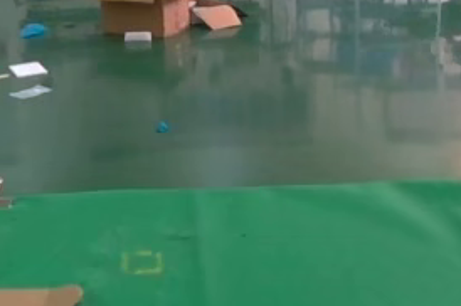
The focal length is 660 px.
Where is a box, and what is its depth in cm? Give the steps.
Position in the image: (135, 4)
Opposite edges: (102, 7), (189, 3)
Size in pixels = √((189 − 102)² + (7 − 3)²) = 87 px
Physical size ≈ 58.4 cm
Distance from the camera = focal length × physical size ÷ size in pixels = 660 × 58.4 ÷ 87 = 443.0 cm
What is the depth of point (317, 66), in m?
3.995
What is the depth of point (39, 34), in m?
4.747
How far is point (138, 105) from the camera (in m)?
3.452
